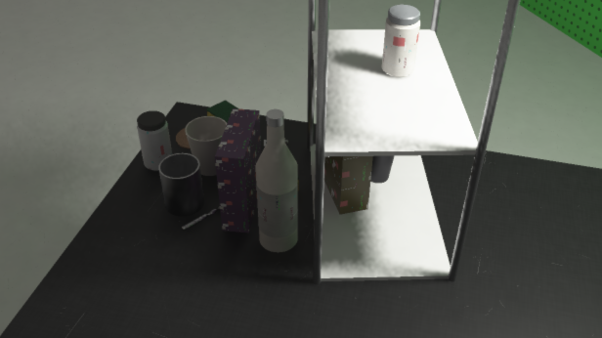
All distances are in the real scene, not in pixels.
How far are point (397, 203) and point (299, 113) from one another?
1678mm

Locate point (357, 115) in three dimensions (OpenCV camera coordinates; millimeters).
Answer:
(95, -90, 1071)

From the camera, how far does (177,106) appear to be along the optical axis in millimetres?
1630

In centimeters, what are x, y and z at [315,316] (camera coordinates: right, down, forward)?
(2.5, 26.1, 113.0)

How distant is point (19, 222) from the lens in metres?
2.424

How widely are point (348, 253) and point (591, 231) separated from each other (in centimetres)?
50.8

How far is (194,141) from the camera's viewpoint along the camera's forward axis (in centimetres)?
135.0

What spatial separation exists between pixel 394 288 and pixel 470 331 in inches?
6.10

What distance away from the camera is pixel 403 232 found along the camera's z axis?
50.18 inches

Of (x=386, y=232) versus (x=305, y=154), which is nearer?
(x=386, y=232)

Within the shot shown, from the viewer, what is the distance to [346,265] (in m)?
1.210

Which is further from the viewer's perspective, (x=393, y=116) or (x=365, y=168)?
(x=365, y=168)

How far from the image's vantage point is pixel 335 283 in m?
1.187

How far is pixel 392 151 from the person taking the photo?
0.997 metres

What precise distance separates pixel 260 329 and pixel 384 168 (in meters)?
0.448

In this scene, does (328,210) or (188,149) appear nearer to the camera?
(328,210)

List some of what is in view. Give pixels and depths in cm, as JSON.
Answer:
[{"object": "cup", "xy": [205, 148], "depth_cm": 136.0}, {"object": "jar", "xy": [401, 40], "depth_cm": 111.0}, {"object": "box", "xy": [238, 169], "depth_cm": 118.2}]

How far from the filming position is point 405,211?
132.2cm
